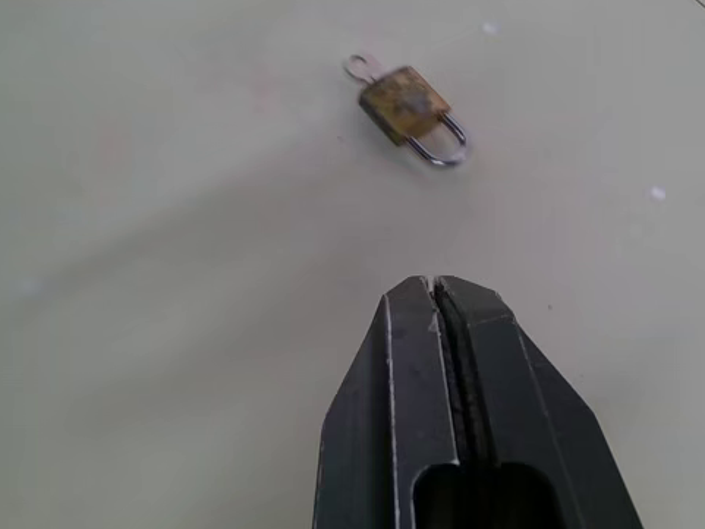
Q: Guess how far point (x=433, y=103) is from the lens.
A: about 19.9 cm
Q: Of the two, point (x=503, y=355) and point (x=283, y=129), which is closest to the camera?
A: point (x=503, y=355)
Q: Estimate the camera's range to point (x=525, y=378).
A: about 6.7 cm
